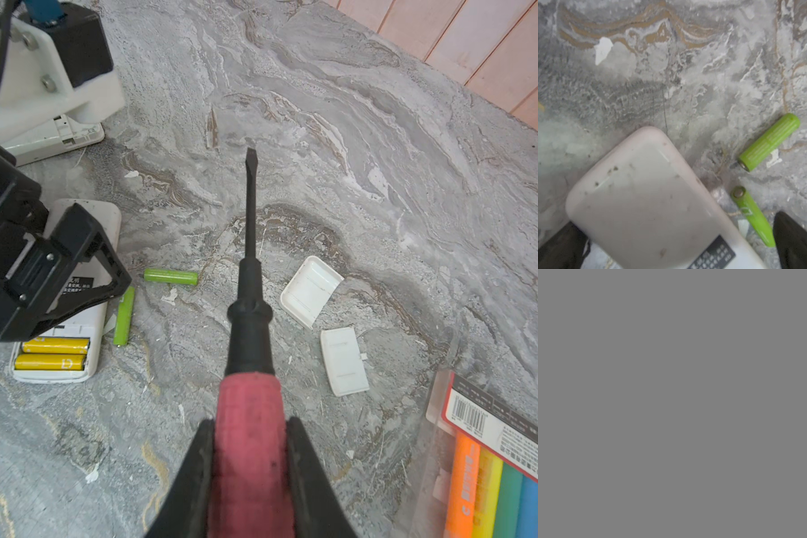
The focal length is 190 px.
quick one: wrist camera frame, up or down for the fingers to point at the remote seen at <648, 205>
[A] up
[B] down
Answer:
A
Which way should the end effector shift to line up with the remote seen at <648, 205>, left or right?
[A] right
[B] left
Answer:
B
